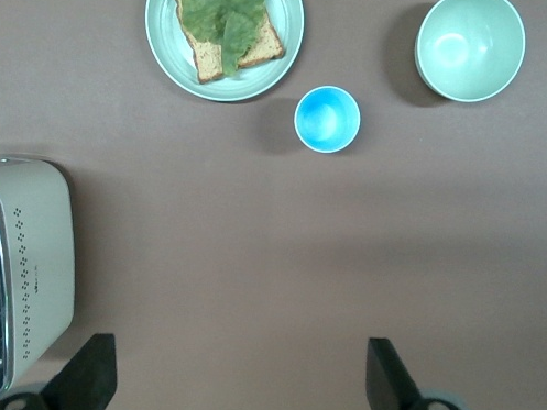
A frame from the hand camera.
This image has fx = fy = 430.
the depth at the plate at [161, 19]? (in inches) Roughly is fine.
21 in.

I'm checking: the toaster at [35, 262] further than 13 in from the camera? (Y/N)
Y.

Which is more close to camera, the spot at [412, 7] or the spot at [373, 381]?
The spot at [373, 381].

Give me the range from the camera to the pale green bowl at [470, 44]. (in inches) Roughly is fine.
22 in.

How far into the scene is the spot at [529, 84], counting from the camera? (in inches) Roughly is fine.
23 in.

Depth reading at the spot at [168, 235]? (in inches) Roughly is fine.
23 in.

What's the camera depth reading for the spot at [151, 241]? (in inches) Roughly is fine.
23 in.

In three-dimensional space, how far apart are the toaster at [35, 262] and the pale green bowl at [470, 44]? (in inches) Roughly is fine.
24 in.

